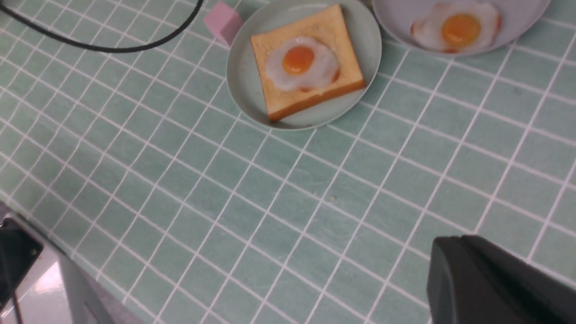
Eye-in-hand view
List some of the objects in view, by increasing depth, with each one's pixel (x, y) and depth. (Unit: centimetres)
- fried egg: [465, 26], 44.0 cm
- fried egg: [303, 63], 46.2 cm
- bread slice: [328, 26], 48.0 cm
- pink block: [223, 22], 51.1 cm
- green plate: [243, 80], 51.3 cm

